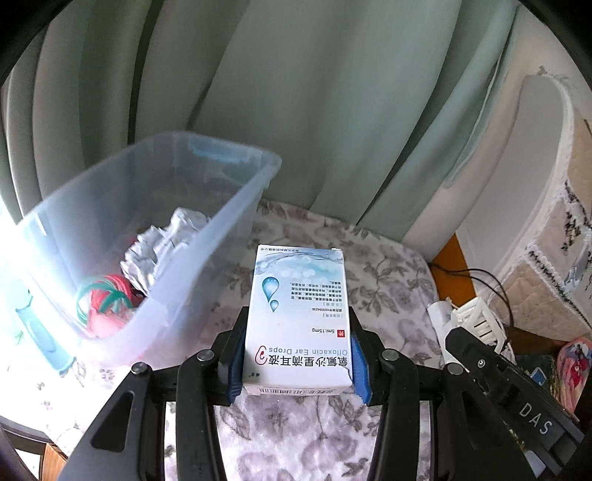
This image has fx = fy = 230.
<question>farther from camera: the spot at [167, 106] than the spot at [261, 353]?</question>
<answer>yes</answer>
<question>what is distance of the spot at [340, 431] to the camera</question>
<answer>0.204 m</answer>
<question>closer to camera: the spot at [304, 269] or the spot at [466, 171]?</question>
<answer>the spot at [304, 269]</answer>
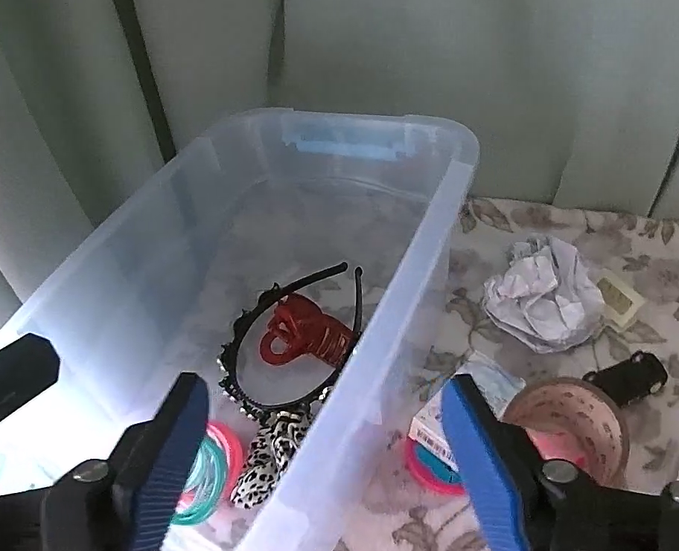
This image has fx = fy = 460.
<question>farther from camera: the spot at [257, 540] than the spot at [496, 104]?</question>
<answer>no</answer>
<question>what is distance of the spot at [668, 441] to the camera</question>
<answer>0.254 m</answer>
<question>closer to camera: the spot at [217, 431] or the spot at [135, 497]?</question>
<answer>the spot at [135, 497]</answer>
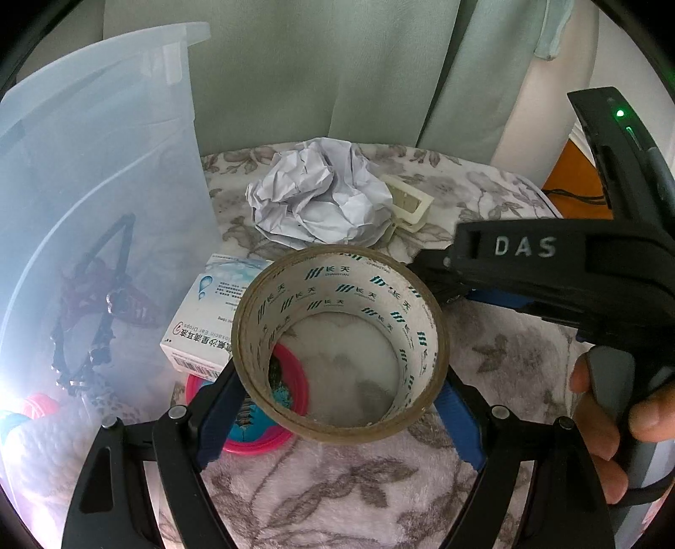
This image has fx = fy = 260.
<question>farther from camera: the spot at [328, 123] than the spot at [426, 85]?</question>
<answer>yes</answer>
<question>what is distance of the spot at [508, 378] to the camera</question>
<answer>0.136 m</answer>
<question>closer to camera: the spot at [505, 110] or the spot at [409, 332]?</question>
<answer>the spot at [409, 332]</answer>
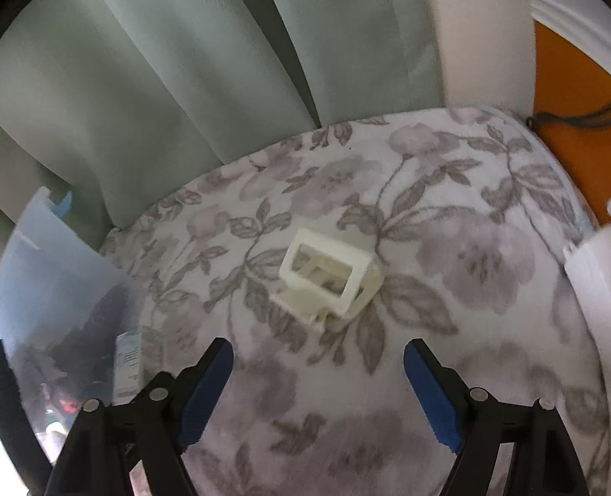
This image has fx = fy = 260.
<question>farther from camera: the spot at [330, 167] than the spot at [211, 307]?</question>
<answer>yes</answer>
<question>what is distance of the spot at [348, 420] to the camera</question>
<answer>0.107 m</answer>
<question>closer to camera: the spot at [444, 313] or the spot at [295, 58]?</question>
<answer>the spot at [444, 313]</answer>
